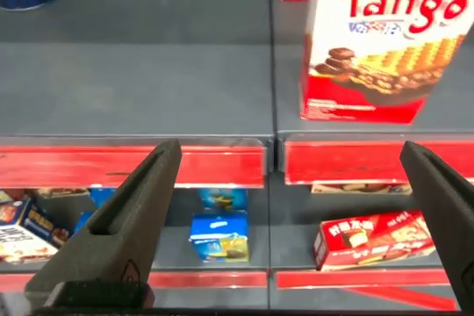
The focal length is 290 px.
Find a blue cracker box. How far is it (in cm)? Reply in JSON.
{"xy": [219, 231], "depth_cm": 49.6}
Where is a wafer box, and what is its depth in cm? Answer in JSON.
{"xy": [384, 43], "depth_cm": 19.4}
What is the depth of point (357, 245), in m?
0.504
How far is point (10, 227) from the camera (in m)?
0.472
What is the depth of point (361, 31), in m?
0.187
